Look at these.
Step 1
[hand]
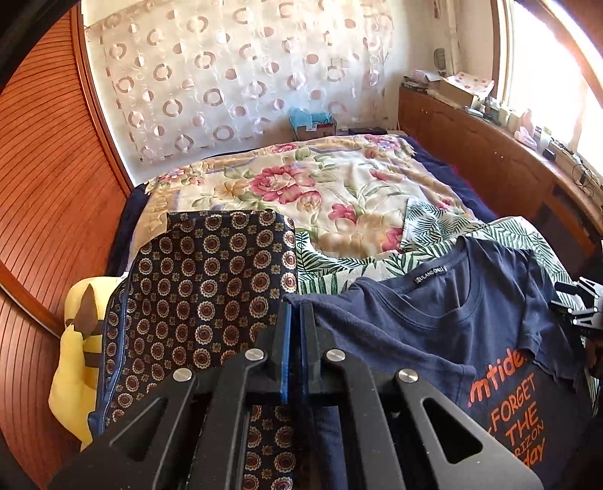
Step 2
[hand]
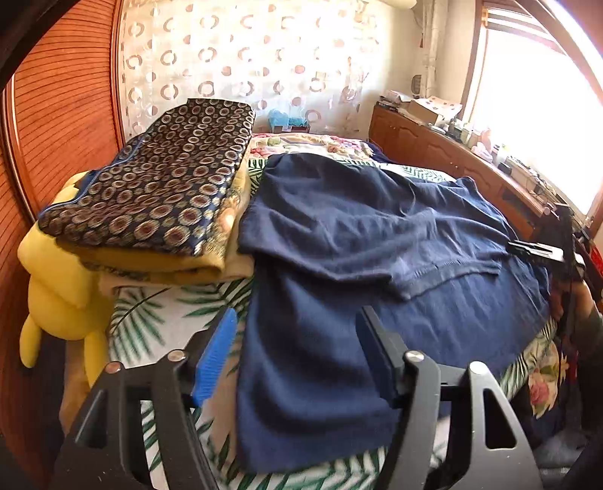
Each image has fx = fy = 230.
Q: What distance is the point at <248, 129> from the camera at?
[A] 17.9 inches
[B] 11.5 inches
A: [B]
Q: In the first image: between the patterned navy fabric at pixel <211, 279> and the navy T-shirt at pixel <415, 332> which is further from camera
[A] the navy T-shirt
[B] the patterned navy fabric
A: [A]
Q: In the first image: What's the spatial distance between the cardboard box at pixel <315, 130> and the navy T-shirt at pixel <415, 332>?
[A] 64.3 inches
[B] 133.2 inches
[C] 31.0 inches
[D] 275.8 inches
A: [A]
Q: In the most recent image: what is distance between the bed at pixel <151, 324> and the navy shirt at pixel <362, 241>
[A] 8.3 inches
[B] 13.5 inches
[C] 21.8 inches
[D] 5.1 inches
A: [A]
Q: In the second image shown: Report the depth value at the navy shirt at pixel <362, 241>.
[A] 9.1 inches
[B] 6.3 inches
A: [A]
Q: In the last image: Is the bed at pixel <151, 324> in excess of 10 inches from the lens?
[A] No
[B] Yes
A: [A]
